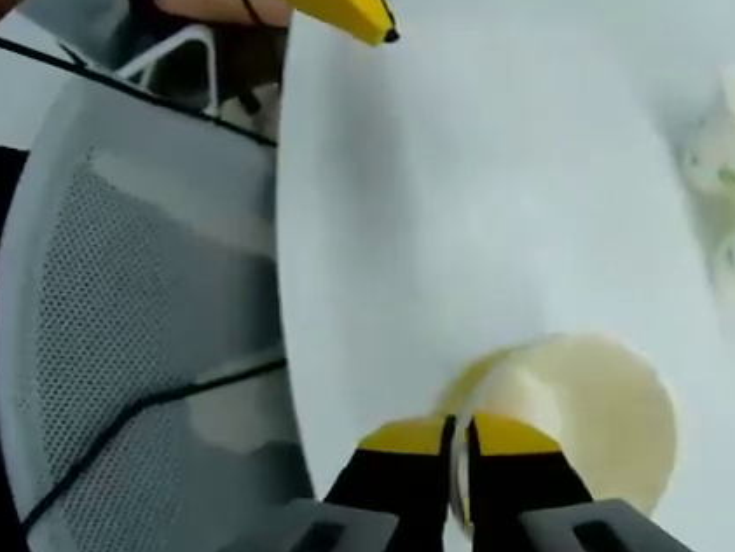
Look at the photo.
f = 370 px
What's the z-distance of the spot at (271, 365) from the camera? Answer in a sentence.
It's about 9.8 inches away.
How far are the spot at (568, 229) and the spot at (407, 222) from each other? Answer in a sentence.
My estimate is 3.9 inches.
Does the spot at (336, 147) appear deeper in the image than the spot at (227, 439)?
yes
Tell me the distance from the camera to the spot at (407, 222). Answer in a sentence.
I'd estimate 8.9 inches.
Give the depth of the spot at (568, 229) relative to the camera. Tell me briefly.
7.8 inches.
